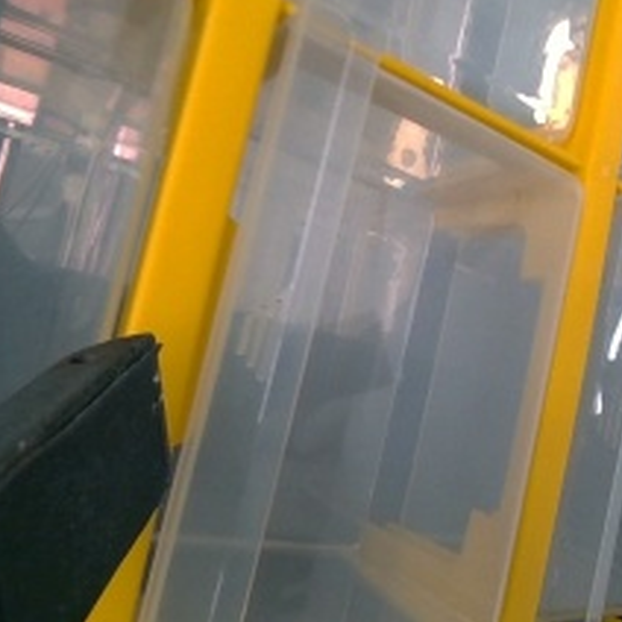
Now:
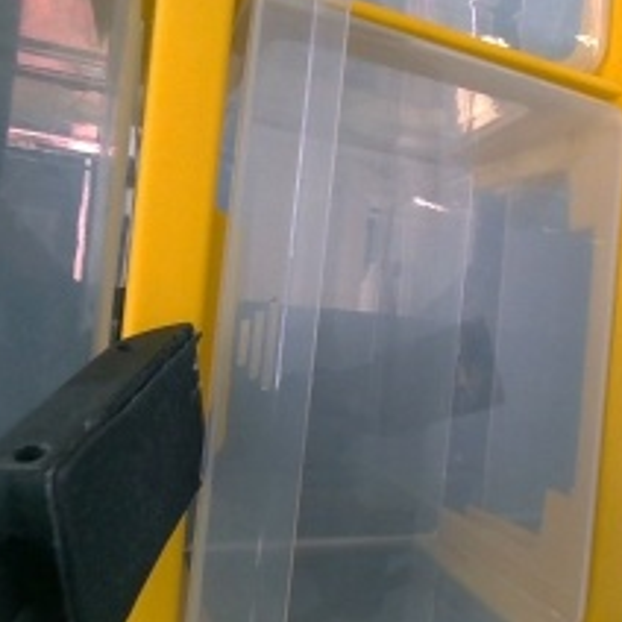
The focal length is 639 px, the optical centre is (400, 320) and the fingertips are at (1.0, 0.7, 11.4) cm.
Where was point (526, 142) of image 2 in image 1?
[488, 195]
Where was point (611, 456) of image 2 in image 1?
[536, 485]
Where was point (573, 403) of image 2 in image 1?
[508, 434]
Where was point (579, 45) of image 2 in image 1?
[547, 118]
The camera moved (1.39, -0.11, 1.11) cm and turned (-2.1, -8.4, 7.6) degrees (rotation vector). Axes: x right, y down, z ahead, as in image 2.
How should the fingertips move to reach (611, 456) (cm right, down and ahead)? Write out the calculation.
In image 1: (536, 485)
Lens distortion: small
Without the rotation = (536, 485) rotated by (2.1, 8.4, -7.6) degrees = (656, 441)
Parallax in x = 656 - 611 = 45 px
Pixels from centre = 656 - 400 = 256 px
Depth = (focal length * move right - pixels from centre * move ahead) / parallax = (639 * 1.39 - 256 * 1.11) / 45 = (888.21 - 284.16) / 45 = 604.05 / 45 = 13.4 cm
Right of the camera = (x - centre x) * depth / focal length = (611 - 400) * 13.4 / 639 = 4.4 cm
Down from the camera = (y - centre y) * depth / focal length = (456 - 320) * 13.4 / 639 = 2.9 cm
Offset = (right, down, depth) - fingertips = (4.4, 2.9, 13.4) - (1.0, 0.7, 11.4) = (3.4, 2.2, 2.0) cm
Between the fingers? no
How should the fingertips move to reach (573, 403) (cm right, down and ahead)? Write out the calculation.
In image 1: (508, 434)
Lens distortion: small
Without the rotation = (508, 434) rotated by (2.1, 8.4, -7.6) degrees = (620, 392)
Parallax in x = 620 - 573 = 47 px
Pixels from centre = 620 - 400 = 220 px
Depth = (focal length * move right - pixels from centre * move ahead) / parallax = (639 * 1.39 - 220 * 1.11) / 47 = (888.21 - 244.2) / 47 = 644.01 / 47 = 13.7 cm
Right of the camera = (x - centre x) * depth / focal length = (573 - 400) * 13.7 / 639 = 3.7 cm
Down from the camera = (y - centre y) * depth / focal length = (403 - 320) * 13.7 / 639 = 1.8 cm
Offset = (right, down, depth) - fingertips = (3.7, 1.8, 13.7) - (1.0, 0.7, 11.4) = (2.7, 1.1, 2.3) cm
Between the fingers? no
